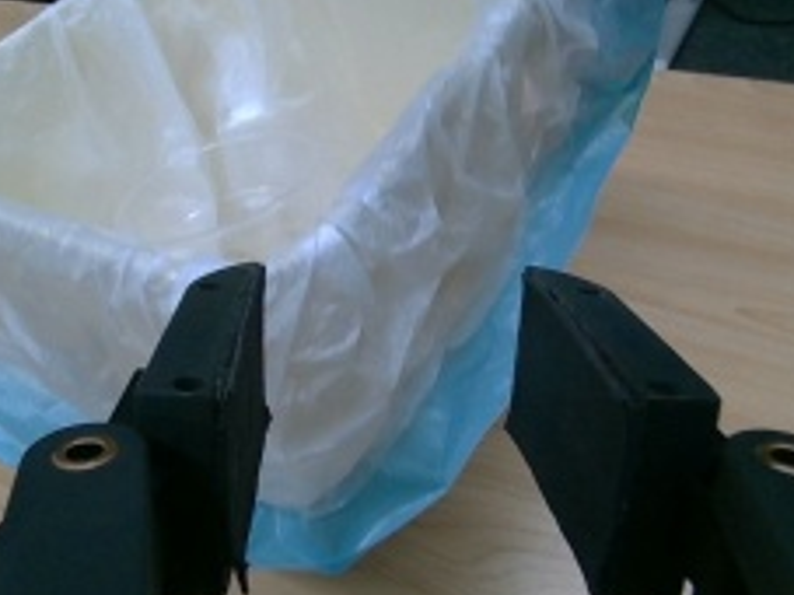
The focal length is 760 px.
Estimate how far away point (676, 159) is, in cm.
37.3
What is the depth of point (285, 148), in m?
0.299
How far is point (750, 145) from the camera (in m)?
0.373
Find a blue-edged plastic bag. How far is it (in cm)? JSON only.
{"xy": [327, 96], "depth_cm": 28.9}
